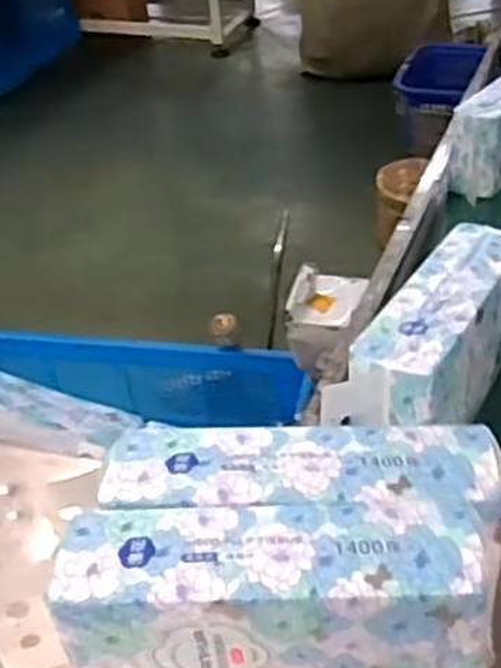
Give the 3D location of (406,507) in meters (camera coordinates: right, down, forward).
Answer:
(0.132, 0.146, 0.691)

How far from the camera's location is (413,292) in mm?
865

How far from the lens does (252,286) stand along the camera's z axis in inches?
94.17

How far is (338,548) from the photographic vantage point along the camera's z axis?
0.665 metres

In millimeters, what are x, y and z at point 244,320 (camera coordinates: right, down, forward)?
(-17, -39, 2274)

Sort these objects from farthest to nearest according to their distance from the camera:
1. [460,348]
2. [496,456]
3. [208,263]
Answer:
1. [208,263]
2. [460,348]
3. [496,456]

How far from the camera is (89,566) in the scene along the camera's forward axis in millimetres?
677

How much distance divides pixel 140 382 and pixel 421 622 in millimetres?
1190

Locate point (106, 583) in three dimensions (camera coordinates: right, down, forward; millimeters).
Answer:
(-112, 195, 664)

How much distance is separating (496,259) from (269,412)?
0.886 metres

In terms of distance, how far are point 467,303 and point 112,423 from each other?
104.5cm

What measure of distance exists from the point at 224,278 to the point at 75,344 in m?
0.795

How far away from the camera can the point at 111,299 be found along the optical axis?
2.672 m

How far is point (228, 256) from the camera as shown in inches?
106.12

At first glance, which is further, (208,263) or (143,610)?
(208,263)

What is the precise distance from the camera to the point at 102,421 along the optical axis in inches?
67.29

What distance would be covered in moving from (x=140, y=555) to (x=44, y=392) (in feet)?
3.568

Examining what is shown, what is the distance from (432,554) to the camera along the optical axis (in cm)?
65.3

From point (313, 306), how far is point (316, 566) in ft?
1.998

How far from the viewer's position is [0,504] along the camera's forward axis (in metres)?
0.956

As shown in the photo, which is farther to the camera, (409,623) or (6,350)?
(6,350)

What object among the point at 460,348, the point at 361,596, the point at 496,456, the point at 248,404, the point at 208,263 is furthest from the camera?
the point at 208,263

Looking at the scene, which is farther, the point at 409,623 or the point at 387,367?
the point at 387,367
